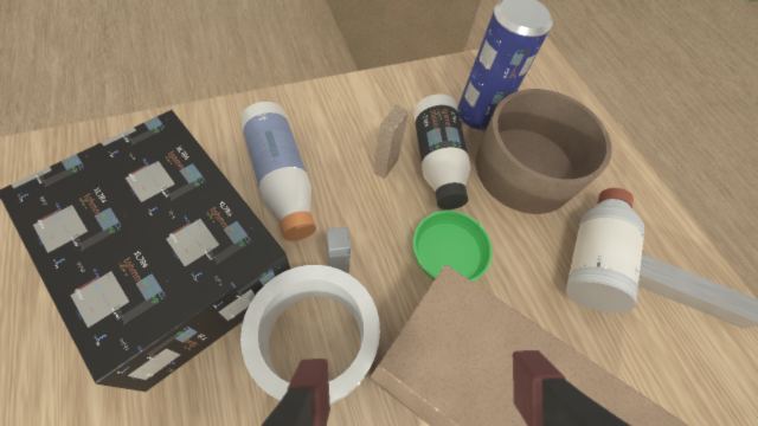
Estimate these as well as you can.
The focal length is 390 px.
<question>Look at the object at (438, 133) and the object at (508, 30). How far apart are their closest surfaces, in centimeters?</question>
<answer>1.2cm.</answer>
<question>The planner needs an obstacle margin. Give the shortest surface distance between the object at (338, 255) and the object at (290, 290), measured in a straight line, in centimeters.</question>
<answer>0.9cm.</answer>
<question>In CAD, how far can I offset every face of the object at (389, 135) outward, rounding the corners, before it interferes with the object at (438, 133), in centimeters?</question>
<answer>2.0cm.</answer>
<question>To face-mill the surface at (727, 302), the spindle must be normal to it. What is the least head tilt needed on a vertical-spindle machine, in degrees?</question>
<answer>1°.</answer>
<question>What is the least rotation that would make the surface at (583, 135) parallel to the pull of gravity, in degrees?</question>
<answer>2°.</answer>
